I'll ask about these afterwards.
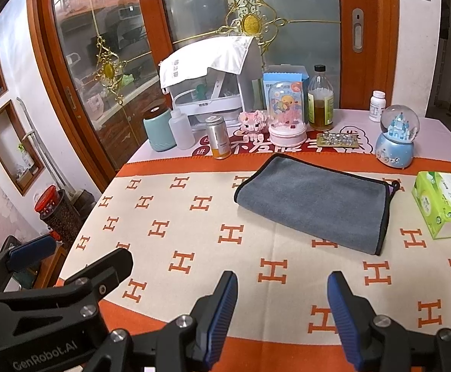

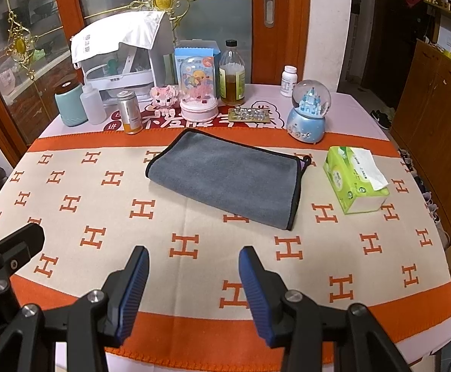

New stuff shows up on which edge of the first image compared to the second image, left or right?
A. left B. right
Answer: A.
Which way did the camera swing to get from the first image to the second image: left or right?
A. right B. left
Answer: A.
